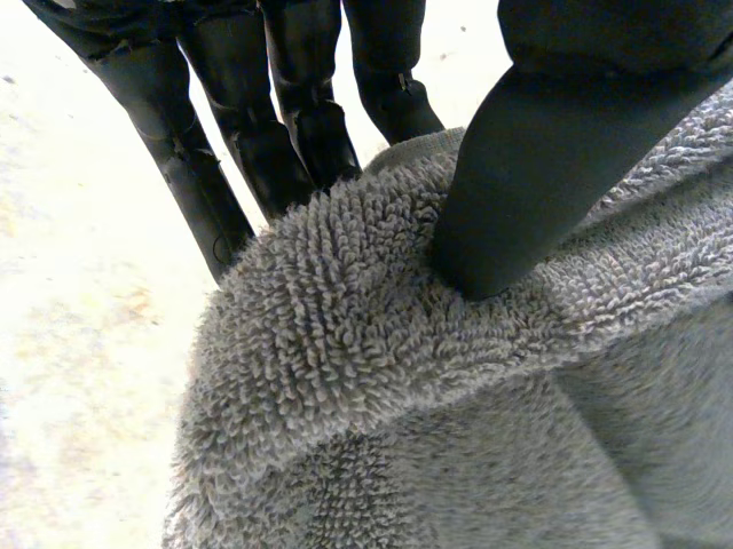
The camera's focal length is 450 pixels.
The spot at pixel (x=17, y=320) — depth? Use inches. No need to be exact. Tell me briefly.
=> 22 in or so.
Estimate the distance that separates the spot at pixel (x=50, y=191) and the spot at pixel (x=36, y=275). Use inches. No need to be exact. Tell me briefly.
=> Just about 4 in.
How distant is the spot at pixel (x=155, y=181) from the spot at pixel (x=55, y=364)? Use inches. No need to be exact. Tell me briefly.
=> That's roughly 11 in.
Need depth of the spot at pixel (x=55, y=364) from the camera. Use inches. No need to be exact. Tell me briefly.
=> Maybe 22 in.
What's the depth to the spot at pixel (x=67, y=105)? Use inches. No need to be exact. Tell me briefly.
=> I'd estimate 23 in.
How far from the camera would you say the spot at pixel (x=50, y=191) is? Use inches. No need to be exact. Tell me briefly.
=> Roughly 23 in.
